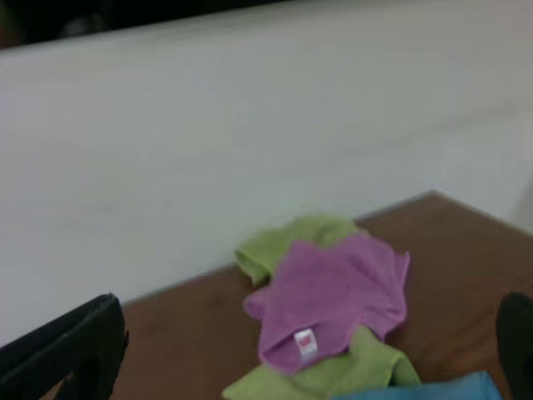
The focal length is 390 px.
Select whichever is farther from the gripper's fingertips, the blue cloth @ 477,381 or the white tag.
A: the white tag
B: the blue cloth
A: the white tag
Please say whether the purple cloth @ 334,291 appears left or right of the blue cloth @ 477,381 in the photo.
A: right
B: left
B: left
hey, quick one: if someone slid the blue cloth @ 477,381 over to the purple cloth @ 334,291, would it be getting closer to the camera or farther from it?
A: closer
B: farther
B: farther
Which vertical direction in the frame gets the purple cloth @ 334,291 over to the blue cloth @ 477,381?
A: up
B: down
B: down
